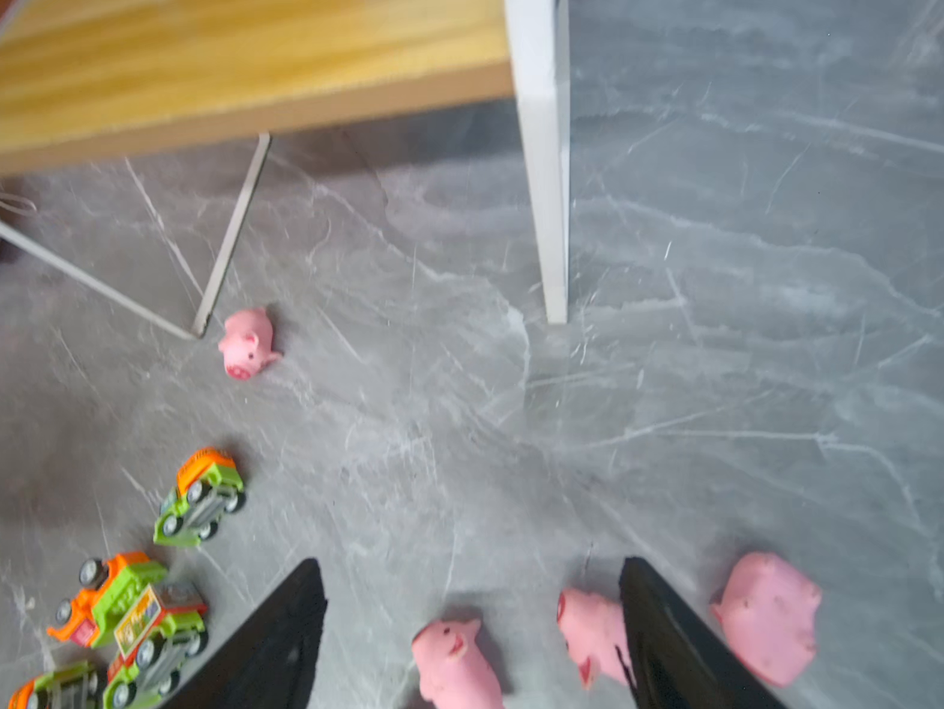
how far do I still have to push forward to be even with the small pink pig seen at (458, 680)
A rough figure will do.
Answer:
4 cm
Looking at the wrist camera feed, what's the up/down separation between the small pink pig seen at (458, 680) and the gripper's pointing line?
A: 11 cm up
B: 11 cm down
Answer:
B
